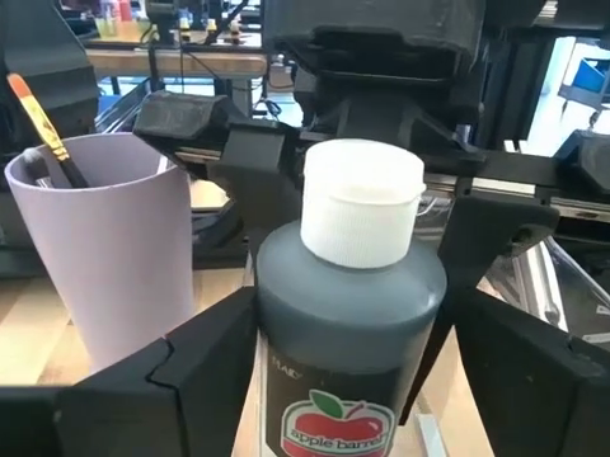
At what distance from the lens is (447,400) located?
233 millimetres

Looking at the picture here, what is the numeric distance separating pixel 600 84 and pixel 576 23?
15.191 feet

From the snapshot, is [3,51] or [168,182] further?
[3,51]

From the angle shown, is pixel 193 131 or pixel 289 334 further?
pixel 193 131

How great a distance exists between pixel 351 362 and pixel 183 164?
10.8 centimetres

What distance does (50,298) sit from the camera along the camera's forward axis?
303 millimetres

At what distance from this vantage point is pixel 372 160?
8.9 cm

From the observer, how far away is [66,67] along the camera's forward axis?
10.78 inches

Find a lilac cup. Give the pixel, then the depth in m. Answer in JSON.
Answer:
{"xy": [112, 241], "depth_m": 0.174}

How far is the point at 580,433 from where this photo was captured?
6.0 centimetres

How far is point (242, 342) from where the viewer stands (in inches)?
3.51

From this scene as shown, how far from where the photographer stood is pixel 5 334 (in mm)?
272

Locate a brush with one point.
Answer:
(42,127)

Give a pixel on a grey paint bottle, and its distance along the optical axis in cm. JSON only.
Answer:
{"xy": [346, 316], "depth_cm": 8.3}

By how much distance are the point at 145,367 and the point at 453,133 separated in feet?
0.38

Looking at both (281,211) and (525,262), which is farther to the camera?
(525,262)

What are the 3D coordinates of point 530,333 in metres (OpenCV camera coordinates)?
(0.043, 0.020, 0.076)

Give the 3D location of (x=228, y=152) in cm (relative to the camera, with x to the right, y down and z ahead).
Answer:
(-2.6, -2.5, 13.8)

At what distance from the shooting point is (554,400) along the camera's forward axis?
6.6 cm

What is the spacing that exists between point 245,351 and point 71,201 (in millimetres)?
111
